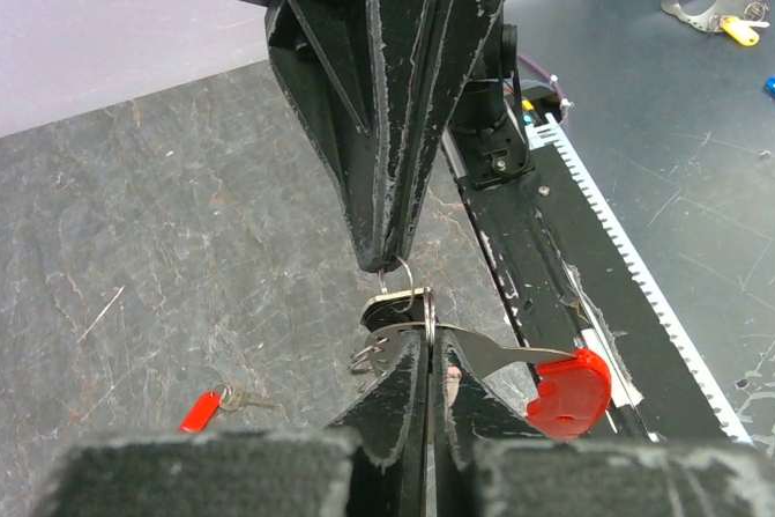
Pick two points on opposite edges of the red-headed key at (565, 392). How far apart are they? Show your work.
Actual size: about 2.7 cm
Opposite edges: (538, 386), (608, 402)
Size in the image = sqrt((608 - 538)^2 + (402 - 386)^2) = 72 px
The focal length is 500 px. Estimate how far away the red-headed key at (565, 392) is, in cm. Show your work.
Distance = focal length * actual size / size in the image = 500 * 2.7 / 72 = 18.8 cm
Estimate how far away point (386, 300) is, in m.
0.152
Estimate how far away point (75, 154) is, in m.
0.660
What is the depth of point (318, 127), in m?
0.155
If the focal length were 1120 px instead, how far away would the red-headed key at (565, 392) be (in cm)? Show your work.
Distance = focal length * actual size / size in the image = 1120 * 2.7 / 72 = 42.0 cm
